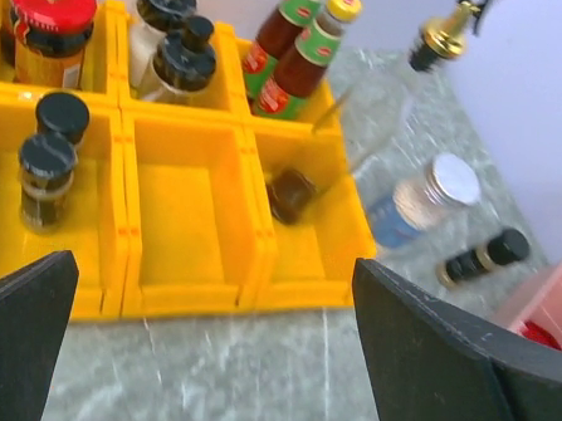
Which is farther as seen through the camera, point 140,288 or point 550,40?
point 550,40

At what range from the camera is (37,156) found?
0.342m

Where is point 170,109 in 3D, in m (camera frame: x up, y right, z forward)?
(0.094, -0.103, 0.451)

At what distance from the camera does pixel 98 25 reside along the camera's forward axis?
19.21 inches

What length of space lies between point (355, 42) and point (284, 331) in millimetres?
475

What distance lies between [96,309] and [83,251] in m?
0.071

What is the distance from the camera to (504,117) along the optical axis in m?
0.816

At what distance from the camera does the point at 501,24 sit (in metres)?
0.802

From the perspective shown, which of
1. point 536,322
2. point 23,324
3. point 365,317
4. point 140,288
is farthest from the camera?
point 536,322

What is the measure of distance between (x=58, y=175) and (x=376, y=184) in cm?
42.4

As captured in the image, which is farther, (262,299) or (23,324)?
(262,299)

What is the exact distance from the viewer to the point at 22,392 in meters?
0.107

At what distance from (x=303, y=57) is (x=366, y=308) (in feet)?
1.302

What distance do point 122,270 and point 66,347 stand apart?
0.087m

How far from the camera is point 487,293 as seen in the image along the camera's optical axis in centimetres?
66.0

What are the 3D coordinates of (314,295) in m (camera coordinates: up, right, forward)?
(-0.083, 0.032, 0.485)

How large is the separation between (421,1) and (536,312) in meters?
0.453

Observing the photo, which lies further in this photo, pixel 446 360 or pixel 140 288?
pixel 140 288

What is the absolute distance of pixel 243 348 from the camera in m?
0.467

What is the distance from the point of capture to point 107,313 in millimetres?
391

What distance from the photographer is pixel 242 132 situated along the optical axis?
0.483 metres

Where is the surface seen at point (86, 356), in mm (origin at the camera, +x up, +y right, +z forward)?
(-122, -163, 398)

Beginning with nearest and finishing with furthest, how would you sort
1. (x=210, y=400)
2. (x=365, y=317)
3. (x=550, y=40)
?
(x=365, y=317) → (x=210, y=400) → (x=550, y=40)
